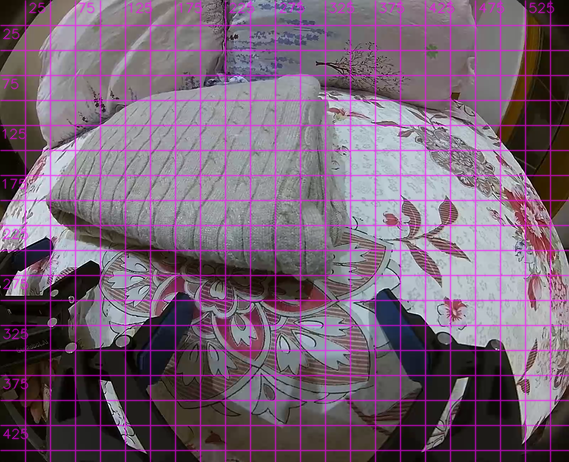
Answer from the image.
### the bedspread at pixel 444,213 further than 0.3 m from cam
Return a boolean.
false

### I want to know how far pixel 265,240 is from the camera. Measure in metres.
Depth: 0.089 m.

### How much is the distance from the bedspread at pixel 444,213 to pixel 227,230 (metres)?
Somewhere around 0.164 m.

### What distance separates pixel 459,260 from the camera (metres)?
It's about 0.119 m away.

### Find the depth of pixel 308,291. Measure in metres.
About 0.115 m.

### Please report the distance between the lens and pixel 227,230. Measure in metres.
It's 0.092 m away.

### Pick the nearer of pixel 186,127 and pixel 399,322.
Pixel 399,322 sits closer.

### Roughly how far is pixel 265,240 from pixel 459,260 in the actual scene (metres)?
It's about 0.138 m.

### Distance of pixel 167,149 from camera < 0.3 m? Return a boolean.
true

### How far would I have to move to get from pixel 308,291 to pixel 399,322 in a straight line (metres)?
Estimated: 0.051 m.

